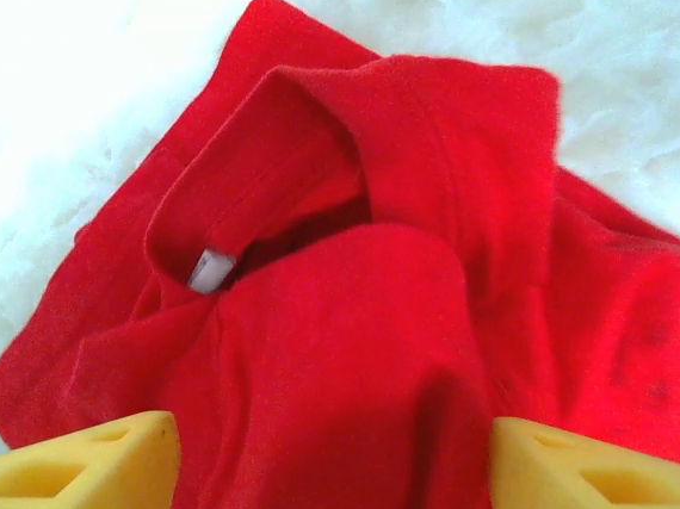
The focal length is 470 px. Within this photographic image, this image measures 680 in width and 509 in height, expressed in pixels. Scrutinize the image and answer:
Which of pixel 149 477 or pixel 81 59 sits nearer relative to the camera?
pixel 149 477

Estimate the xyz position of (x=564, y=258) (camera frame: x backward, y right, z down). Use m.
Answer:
(-0.140, 0.067, 0.001)

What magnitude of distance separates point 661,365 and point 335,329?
0.101 metres

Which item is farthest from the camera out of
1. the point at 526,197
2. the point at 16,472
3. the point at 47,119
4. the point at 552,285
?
the point at 47,119

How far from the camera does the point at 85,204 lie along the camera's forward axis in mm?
209

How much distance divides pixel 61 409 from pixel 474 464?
162 millimetres

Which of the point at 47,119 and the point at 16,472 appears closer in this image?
the point at 16,472

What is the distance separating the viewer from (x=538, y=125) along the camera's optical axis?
0.356 ft

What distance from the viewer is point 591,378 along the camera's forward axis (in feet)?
0.439

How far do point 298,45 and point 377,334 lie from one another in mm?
144

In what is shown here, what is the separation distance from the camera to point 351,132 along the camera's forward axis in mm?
107

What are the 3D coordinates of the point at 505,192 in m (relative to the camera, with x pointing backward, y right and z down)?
(-0.114, 0.040, -0.015)

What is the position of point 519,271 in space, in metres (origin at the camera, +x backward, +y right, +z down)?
(-0.127, 0.048, 0.005)

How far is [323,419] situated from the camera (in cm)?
9.1

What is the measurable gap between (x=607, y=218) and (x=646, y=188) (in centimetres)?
2.2

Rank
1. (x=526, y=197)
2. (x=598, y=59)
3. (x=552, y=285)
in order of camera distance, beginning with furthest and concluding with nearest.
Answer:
(x=598, y=59), (x=552, y=285), (x=526, y=197)

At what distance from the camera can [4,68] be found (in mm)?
232

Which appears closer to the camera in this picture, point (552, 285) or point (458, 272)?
point (458, 272)

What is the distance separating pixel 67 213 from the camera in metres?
0.210

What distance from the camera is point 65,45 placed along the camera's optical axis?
22.7 cm

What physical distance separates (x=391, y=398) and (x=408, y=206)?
0.046m

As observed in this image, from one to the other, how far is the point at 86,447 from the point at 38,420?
0.137 metres

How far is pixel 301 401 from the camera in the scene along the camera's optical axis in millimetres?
95
